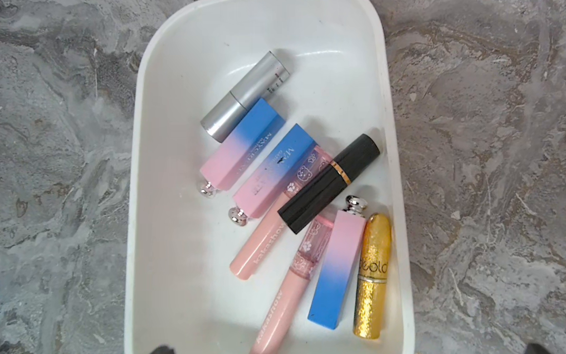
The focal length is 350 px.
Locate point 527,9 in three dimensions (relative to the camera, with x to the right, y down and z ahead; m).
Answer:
(0.181, -0.116, 0.228)

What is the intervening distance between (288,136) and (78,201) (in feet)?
0.672

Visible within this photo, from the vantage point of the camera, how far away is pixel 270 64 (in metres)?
0.276

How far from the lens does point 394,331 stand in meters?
0.203

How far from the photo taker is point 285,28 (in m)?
0.264

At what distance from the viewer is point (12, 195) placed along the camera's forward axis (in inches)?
15.09

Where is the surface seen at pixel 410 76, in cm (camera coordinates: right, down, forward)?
(9.8, -7.2, 25.5)

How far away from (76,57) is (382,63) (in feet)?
1.043

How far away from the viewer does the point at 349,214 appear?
0.771 feet

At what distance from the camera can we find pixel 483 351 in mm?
209

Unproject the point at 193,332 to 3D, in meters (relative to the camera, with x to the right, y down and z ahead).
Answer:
(-0.057, 0.099, 0.264)

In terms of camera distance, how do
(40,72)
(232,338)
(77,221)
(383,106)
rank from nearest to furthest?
(383,106) → (232,338) → (77,221) → (40,72)

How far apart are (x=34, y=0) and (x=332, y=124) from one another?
0.354 meters

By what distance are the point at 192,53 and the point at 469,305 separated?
0.842 ft

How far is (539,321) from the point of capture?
0.199m

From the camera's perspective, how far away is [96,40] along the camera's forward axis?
38.1cm

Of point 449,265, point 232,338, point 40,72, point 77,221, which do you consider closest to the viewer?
point 449,265

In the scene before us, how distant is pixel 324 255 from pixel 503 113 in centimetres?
15.8

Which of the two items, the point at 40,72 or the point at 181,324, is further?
the point at 40,72

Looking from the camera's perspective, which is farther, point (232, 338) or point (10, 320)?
point (10, 320)

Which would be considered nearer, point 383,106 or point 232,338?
point 383,106

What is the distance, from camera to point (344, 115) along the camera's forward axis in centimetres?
26.7

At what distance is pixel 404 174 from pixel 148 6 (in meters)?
0.285
